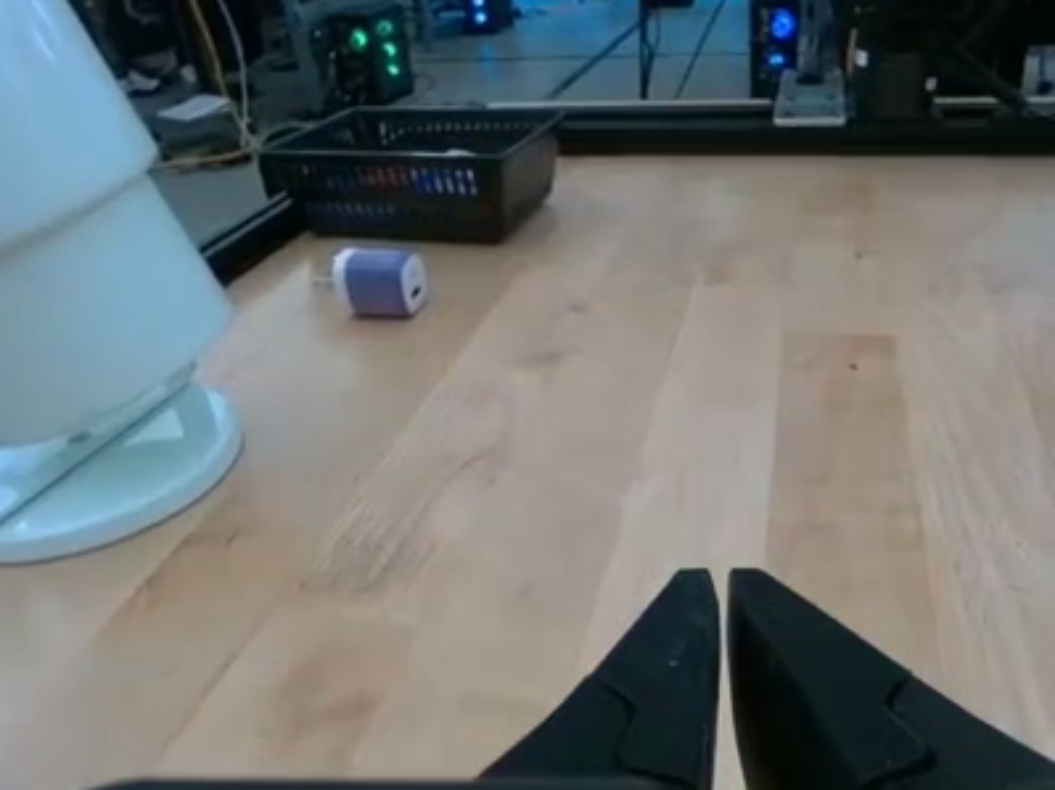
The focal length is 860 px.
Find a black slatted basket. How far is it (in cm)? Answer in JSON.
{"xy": [395, 173], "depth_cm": 47.3}
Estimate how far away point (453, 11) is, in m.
4.281
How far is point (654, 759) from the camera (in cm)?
6.0
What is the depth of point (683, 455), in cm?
29.9
